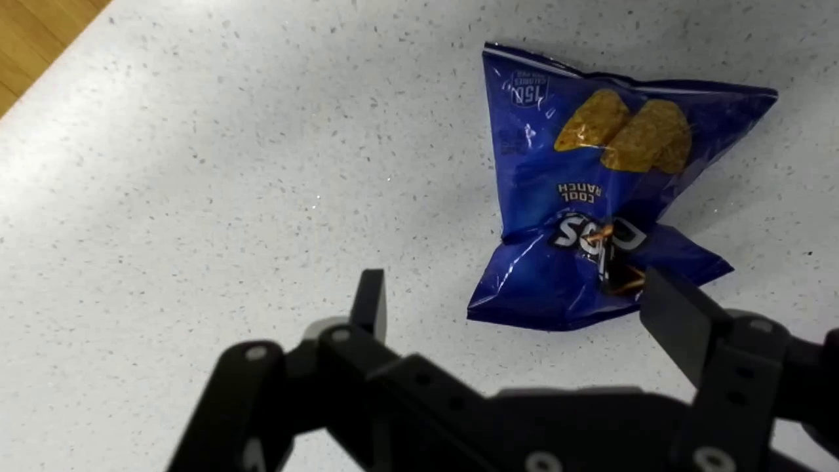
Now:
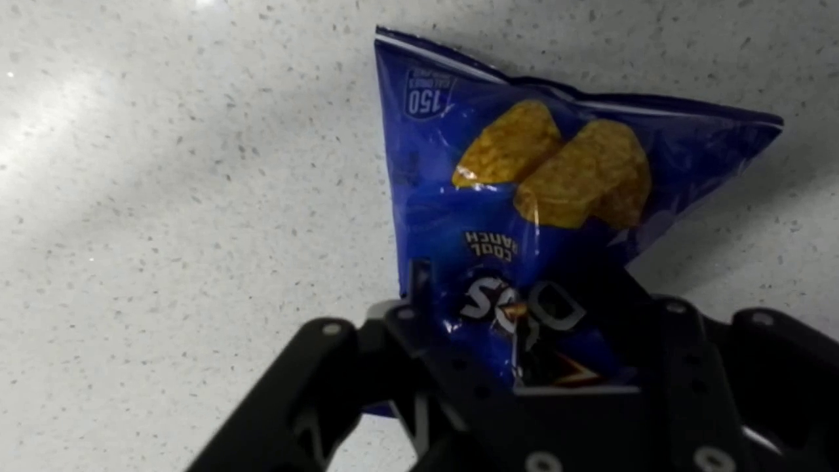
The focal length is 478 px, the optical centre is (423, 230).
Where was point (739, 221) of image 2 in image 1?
[748, 169]
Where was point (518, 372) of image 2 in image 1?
[604, 276]
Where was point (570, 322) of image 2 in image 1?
[635, 243]
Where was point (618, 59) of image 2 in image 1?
[656, 54]
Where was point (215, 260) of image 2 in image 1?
[354, 223]
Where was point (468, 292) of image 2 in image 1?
[559, 228]
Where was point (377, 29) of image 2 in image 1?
[486, 44]
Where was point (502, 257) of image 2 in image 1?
[586, 200]
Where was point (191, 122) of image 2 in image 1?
[344, 119]
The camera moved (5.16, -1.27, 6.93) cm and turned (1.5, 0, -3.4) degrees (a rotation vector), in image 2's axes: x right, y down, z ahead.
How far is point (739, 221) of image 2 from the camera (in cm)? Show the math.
Match in image 1: (748, 169)
Lens distortion: small
Corrected for the turn = (748, 169) rotated by (-1.5, 0, 3.4) degrees = (750, 201)
Parallax in y = 201 − 221 = -20 px
Pixels from centre = 201 − 230 = -29 px
Depth = (focal length × move down − pixels from centre × move ahead) ÷ parallax = (478 × (-1.27) − (-29) × 6.93) ÷ (-20) = (-607.06 − (-200.97)) ÷ (-20) = -406.09 ÷ (-20) = 20.3 cm
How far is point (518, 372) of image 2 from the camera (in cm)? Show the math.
Match in image 1: (604, 276)
Lens distortion: small
Corrected for the turn = (604, 276) rotated by (-1.5, 0, 3.4) degrees = (601, 299)
Parallax in x = 601 − 518 = 83 px
Pixels from centre = 601 − 423 = 178 px
Depth = (focal length × move right − pixels from centre × move ahead) ÷ parallax = (478 × 5.16 − 178 × 6.93) ÷ 83 = (2466.48 − 1233.54) ÷ 83 = 1232.94 ÷ 83 = 14.9 cm
